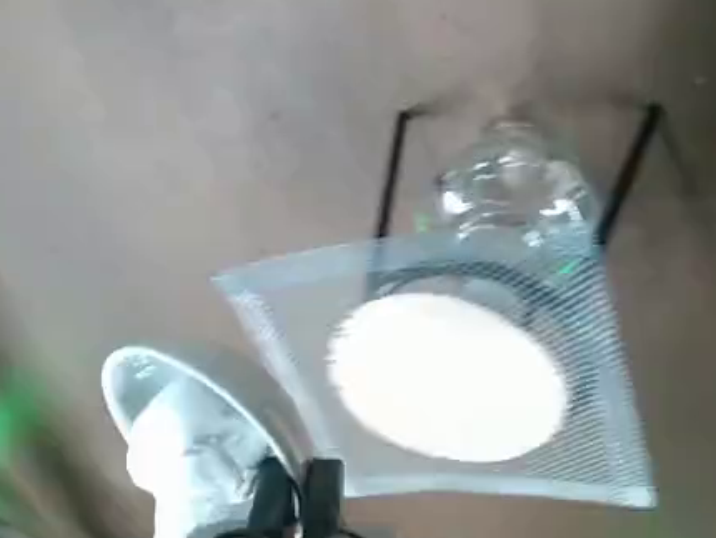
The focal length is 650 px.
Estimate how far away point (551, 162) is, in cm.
26.8
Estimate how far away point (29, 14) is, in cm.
35.0
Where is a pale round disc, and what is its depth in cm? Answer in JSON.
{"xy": [437, 375], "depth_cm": 22.4}
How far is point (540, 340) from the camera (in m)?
0.200
